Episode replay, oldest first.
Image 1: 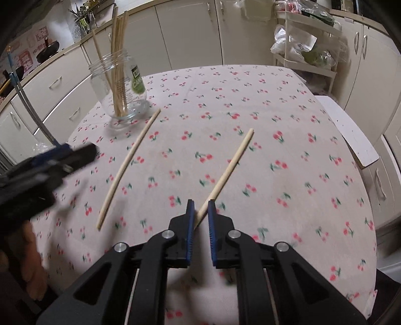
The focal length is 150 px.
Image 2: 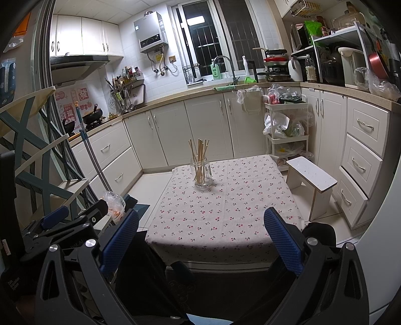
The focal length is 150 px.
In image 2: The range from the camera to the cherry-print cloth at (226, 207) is 0.520 meters.
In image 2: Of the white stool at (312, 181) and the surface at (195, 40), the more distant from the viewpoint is the surface at (195, 40).
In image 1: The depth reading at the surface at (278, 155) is 0.149 meters.
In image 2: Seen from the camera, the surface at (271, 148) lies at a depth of 1.346 meters.
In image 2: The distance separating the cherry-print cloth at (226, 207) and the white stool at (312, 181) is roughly 0.595 meters.
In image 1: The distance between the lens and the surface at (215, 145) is 0.171 meters.
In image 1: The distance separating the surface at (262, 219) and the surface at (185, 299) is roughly 0.090 meters.
